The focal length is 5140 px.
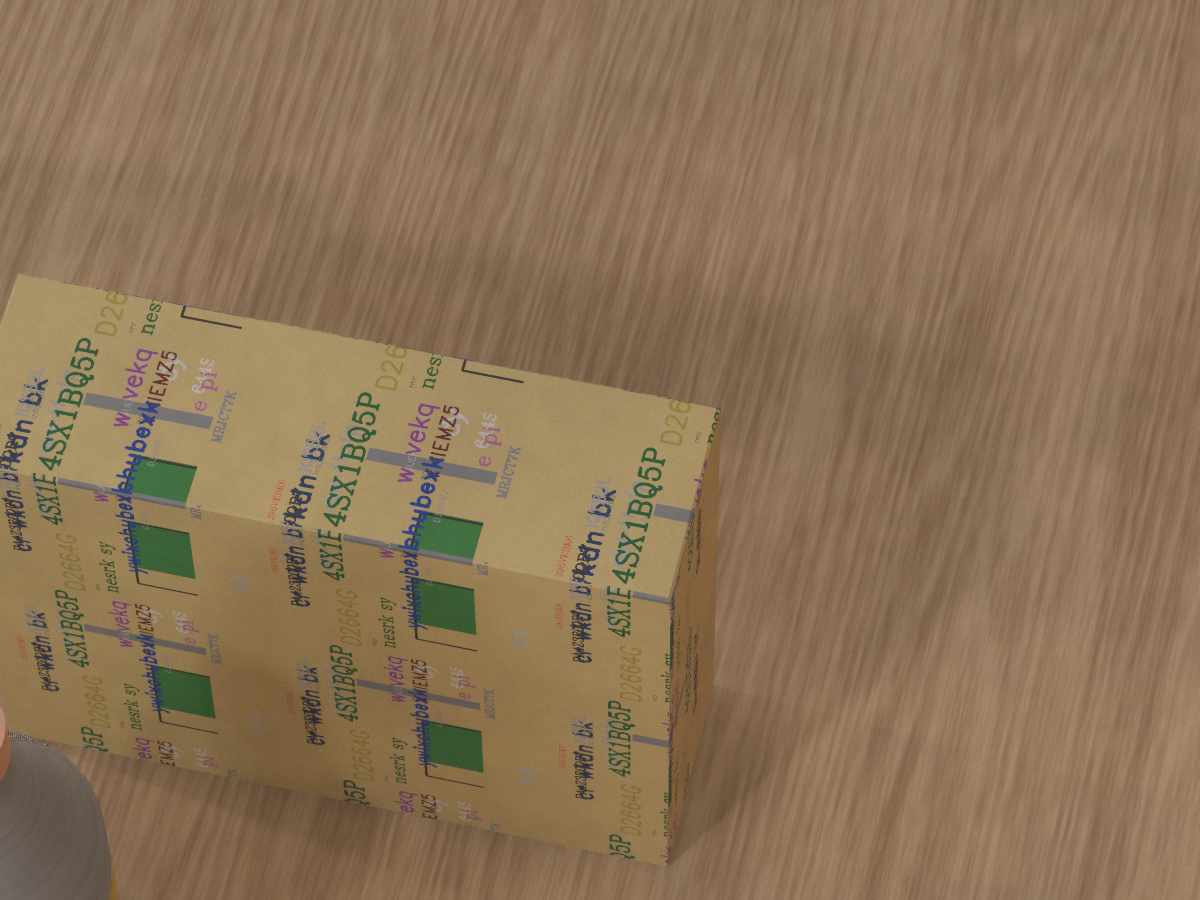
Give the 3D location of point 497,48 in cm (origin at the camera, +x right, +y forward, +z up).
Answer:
(-3.3, 166.9, 13.0)

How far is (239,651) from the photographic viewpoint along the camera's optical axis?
57.46 inches

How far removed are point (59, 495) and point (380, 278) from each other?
0.782 ft

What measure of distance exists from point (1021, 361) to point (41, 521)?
34.2 cm

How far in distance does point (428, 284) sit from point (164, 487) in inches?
9.43

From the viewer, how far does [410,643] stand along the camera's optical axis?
143.2 cm

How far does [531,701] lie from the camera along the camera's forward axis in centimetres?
144.5

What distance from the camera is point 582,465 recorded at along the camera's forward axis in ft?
4.60

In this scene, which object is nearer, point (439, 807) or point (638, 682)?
point (638, 682)

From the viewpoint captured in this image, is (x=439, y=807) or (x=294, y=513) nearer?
(x=294, y=513)

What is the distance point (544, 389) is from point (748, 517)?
17.5 cm

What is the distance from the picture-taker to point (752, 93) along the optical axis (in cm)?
165.9

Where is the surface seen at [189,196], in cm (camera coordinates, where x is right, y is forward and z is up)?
(-13.1, 163.9, 8.1)

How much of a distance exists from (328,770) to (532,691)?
96 millimetres

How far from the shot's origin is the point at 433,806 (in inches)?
59.57

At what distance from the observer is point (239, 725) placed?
149.8 cm

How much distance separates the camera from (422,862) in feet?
4.96

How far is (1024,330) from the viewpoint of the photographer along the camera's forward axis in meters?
1.61

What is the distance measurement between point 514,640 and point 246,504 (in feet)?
0.28

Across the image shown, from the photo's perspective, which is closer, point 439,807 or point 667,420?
point 667,420

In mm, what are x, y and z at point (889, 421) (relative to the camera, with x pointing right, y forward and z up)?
(90, 1593, 9)
